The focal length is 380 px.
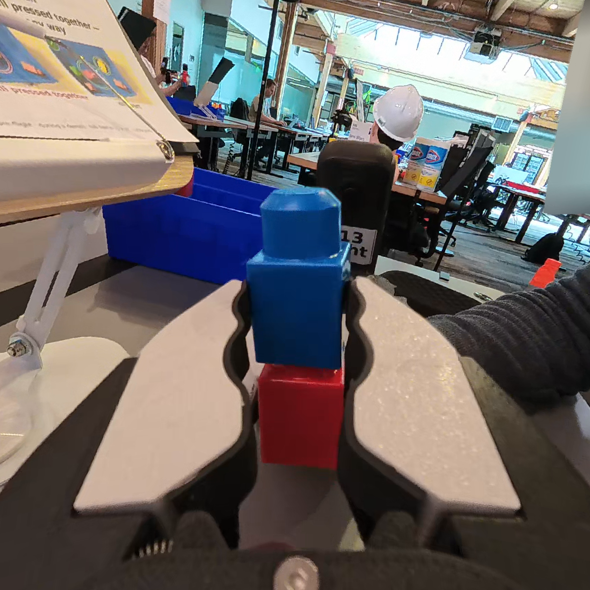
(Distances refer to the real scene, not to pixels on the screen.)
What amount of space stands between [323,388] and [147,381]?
0.211 feet

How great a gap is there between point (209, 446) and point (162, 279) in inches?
17.09

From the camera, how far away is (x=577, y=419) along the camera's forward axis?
15.56 inches

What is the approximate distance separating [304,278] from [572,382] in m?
0.41

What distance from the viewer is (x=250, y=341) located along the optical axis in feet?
0.81

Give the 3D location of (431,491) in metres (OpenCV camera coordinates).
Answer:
(0.023, 0.033, 0.061)

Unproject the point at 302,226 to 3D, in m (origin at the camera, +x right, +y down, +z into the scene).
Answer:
(0.002, -0.021, 0.121)

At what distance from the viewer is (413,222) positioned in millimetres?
2174

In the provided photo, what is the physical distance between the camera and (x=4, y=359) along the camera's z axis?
0.921ft

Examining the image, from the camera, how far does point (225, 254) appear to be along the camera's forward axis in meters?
0.47

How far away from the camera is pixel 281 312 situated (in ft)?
0.42

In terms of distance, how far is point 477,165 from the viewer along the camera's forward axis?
6.996 feet

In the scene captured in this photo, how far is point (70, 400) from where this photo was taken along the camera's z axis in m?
0.27

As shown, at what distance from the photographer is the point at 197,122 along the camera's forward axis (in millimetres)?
3001

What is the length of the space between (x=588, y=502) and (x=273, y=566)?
0.05 metres

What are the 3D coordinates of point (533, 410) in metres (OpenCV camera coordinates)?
(0.250, 0.123, 0.392)
